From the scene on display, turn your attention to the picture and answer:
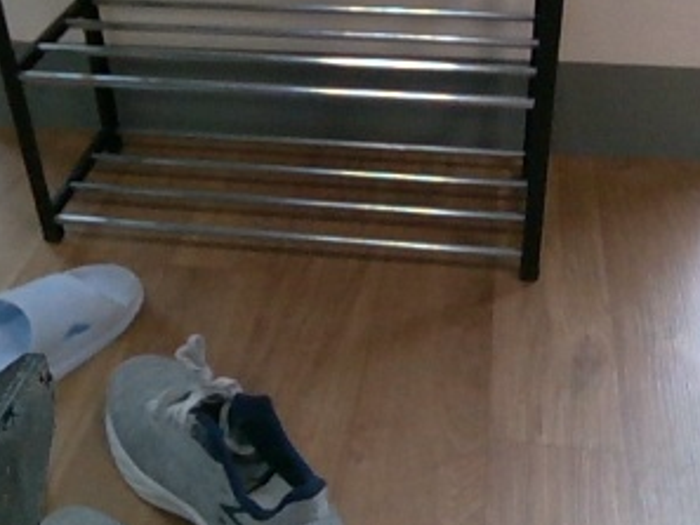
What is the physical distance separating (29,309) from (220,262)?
0.203 metres

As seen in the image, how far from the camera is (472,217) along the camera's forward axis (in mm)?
964

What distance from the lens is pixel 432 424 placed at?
778mm

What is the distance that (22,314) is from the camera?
80.3cm

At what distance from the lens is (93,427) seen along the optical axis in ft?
2.546

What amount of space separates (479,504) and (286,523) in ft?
0.597

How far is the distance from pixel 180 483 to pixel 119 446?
3.03 inches

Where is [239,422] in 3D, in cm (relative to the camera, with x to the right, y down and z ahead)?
(-7.2, 10.3, 62.2)

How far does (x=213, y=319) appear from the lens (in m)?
0.881

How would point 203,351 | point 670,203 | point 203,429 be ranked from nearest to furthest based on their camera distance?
1. point 203,429
2. point 203,351
3. point 670,203

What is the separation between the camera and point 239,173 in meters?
1.093

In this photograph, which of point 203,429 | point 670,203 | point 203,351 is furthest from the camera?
point 670,203

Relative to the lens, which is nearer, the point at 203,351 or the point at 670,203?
the point at 203,351

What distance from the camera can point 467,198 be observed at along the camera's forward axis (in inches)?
41.01

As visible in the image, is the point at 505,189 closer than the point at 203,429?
No

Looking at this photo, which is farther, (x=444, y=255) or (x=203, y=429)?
(x=444, y=255)

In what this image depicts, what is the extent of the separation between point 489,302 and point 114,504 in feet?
1.243

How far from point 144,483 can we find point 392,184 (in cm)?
49.5

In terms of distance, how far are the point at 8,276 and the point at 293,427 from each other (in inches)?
13.61

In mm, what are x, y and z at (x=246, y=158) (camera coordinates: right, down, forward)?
(-124, -125, 1124)

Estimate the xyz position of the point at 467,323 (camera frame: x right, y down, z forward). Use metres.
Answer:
(0.108, 0.055, 0.869)

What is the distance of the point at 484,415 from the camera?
783 millimetres

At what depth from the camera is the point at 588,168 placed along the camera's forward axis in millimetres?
1079
